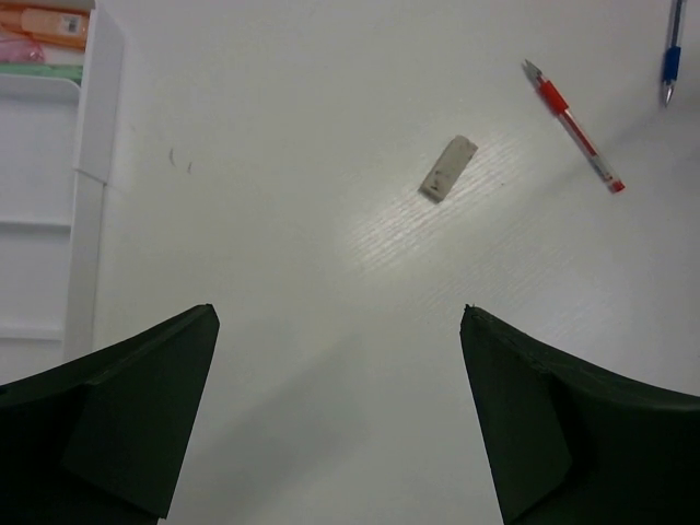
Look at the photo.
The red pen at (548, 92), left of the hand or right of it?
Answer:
right
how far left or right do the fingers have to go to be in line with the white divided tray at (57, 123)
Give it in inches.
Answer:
left: 8.8
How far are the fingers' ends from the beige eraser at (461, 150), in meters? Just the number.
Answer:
0.248
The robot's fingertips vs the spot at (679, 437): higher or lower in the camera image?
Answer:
higher
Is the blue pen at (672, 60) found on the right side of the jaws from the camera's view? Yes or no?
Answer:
yes
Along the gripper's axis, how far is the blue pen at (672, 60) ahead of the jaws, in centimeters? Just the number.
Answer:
29.3
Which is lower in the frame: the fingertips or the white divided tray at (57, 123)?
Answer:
the fingertips
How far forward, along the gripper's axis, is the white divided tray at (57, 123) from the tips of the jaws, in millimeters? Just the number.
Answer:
216
